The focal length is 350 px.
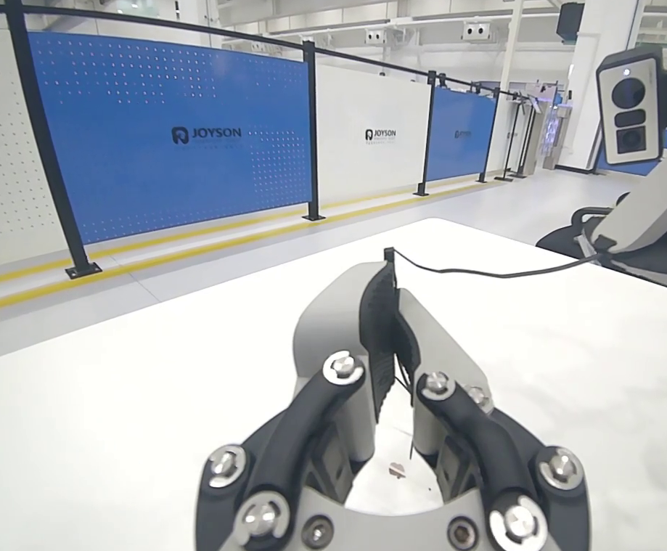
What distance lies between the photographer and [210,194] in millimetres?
2161

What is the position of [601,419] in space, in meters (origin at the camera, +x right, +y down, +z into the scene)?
(0.235, 0.128, 0.265)

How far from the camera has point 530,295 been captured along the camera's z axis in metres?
0.465

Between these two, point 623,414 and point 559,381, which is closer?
point 623,414

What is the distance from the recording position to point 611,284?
19.29 inches

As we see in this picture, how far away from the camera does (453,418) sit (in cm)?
8.0

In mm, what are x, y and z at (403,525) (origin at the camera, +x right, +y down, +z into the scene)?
(13, 48, 62)

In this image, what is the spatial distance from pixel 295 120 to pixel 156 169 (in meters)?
0.918

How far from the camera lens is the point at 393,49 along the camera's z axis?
6.066 meters

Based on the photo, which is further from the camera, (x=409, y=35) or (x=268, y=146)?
(x=409, y=35)

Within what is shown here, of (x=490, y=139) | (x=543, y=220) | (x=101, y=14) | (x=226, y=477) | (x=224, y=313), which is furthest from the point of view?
(x=490, y=139)

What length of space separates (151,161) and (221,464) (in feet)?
6.922

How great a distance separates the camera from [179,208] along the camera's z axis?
6.803ft

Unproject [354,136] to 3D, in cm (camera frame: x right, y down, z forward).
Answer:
(16.5, -107.5, 272.1)

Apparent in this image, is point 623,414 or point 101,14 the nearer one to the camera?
point 623,414

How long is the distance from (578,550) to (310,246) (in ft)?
7.360

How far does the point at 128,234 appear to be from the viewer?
1.934 metres

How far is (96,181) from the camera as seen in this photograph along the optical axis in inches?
69.18

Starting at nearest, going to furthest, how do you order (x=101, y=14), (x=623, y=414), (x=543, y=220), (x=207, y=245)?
(x=623, y=414)
(x=101, y=14)
(x=207, y=245)
(x=543, y=220)

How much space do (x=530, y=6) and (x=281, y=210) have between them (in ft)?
21.295

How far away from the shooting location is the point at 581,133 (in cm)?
460.0

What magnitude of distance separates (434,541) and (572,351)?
1.266 feet

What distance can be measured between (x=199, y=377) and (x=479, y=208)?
323.8 centimetres
